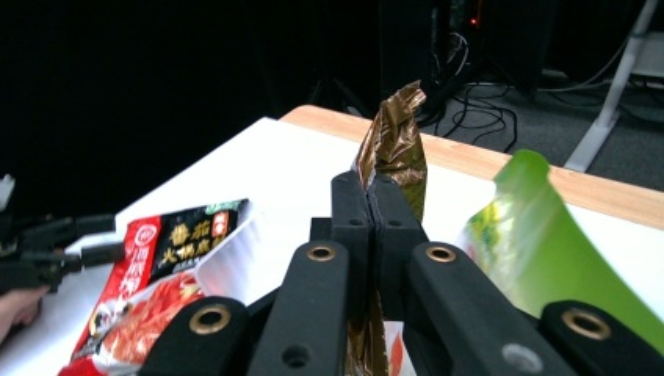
| point (276, 251) depth from viewpoint | 1 ft. |
| direct distance point (90, 271)–point (558, 143) | 5 ft. |
| measured depth of point (558, 143) | 5 ft. |
| range point (276, 251) to point (663, 99) | 6 ft. |
| camera-to-point (528, 132) distance | 5 ft. |
| direct distance point (528, 132)–point (282, 68) | 4 ft. |
| point (282, 68) camera depth | 5 ft. |
